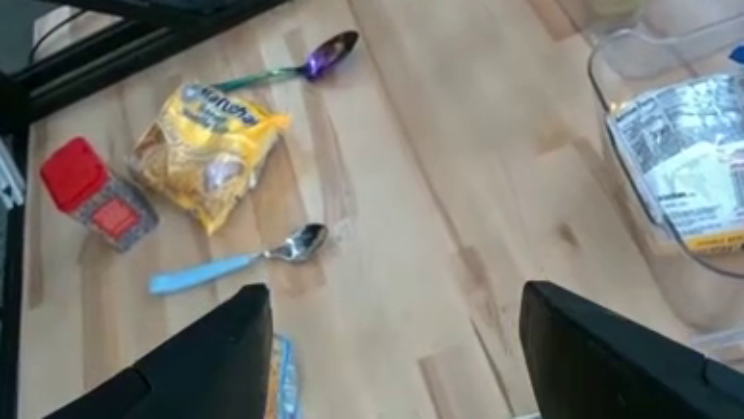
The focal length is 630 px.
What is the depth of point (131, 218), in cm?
52.6
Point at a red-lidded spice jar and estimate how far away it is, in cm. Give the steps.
Pixel: (95, 195)
Endpoints: (52, 156), (140, 237)
Apparent span = sqrt((140 - 52)^2 + (237 - 156)^2) = 120 px
Physical span ≈ 9.6 cm
Depth = focal length * physical span / apparent span = 630 * 9.6 / 120 = 50.4 cm
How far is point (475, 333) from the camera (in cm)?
41.3
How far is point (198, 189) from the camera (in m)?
0.506
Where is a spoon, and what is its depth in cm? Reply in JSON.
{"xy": [172, 281], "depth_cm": 50.3}
